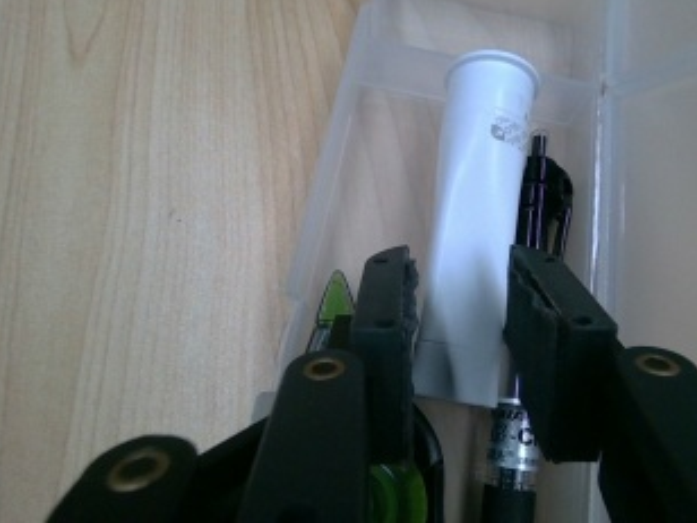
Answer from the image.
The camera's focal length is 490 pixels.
Which way should someone move the white tube seen at (494, 80) so it appears centred left-to-right in the photo, with the camera unchanged? Format: JSON
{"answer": "left"}
width of the white tube seen at (494, 80) more than 0.04 meters? Format: JSON
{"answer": false}
